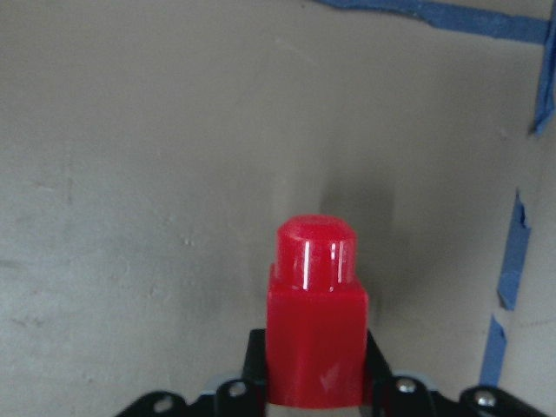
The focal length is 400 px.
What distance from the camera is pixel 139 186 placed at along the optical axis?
165mm

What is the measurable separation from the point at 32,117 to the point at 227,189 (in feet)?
0.27

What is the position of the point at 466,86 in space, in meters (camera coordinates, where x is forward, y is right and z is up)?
(0.167, 0.078, 0.051)

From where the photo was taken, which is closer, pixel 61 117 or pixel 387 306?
pixel 61 117

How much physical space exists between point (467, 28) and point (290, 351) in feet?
0.47

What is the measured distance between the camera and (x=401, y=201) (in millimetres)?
174

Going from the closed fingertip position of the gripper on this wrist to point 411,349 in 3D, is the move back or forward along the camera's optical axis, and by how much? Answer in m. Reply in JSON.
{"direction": "forward", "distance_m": 0.025}

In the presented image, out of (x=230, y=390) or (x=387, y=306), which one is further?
(x=387, y=306)

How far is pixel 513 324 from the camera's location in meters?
0.19

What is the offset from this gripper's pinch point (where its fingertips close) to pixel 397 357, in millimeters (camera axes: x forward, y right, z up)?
(26, 42, -11)

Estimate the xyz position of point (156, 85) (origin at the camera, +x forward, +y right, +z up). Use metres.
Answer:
(0.159, -0.048, 0.049)

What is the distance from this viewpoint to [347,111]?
0.544ft

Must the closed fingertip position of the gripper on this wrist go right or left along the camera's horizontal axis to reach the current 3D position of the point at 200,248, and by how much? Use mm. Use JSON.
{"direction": "left", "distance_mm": 45}

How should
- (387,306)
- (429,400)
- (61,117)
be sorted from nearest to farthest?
(429,400) < (61,117) < (387,306)

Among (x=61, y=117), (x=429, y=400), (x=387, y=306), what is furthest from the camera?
(x=387, y=306)

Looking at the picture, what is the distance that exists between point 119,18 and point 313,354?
0.14m

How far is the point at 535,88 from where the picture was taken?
169 mm

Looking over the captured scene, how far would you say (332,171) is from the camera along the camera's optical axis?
0.556 feet

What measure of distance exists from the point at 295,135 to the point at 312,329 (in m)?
0.08

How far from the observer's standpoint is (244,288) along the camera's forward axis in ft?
0.58

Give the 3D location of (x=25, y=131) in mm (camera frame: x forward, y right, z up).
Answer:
(159, -100, 30)

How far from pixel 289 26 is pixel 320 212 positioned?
7.6 cm

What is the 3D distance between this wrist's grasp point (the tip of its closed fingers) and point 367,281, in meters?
0.04

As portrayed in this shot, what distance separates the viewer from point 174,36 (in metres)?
0.16

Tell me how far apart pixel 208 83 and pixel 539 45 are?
0.14 metres

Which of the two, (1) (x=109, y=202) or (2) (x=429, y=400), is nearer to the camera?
(2) (x=429, y=400)

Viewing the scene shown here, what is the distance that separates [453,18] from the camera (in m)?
0.16
